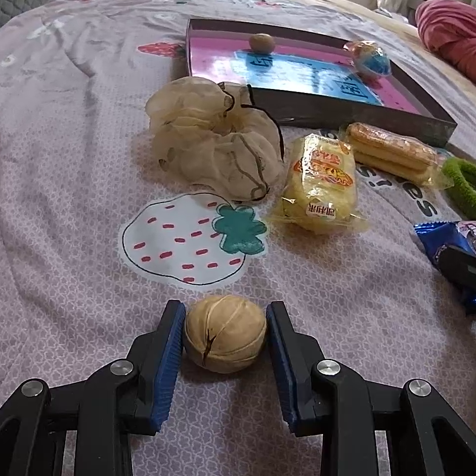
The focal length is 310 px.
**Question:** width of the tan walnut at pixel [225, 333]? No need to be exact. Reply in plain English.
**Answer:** Roughly 30 millimeters.

